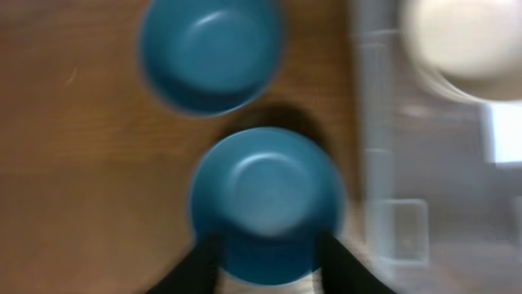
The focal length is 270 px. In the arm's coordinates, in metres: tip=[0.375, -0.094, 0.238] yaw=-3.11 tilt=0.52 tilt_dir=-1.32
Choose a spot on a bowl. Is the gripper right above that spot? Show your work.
Bowl: pixel (267, 191)
Spot straight below the gripper: (285, 183)
Error right in the picture ≈ -0.023 m
Error up in the picture ≈ -0.011 m
Picture right, in the arm's axes = (cos(yaw), sin(yaw)) = (cos(-3.11), sin(-3.11)) = (-1.000, -0.032)
Picture up, in the arm's axes = (-sin(yaw), cos(yaw)) = (0.032, -1.000)
Move = error right * picture right + error up * picture up = -0.023 * (-1.000, -0.032) + (-0.011) * (0.032, -1.000) = (0.023, 0.012) m
Target = tip + move = (0.375, -0.094) + (0.023, 0.012) = (0.398, -0.082) m
Length of the move = sqrt(0.023^2 + 0.012^2) = 0.026 m
Lined up (within 0.02 m)? 0.026 >= 0.02, so no
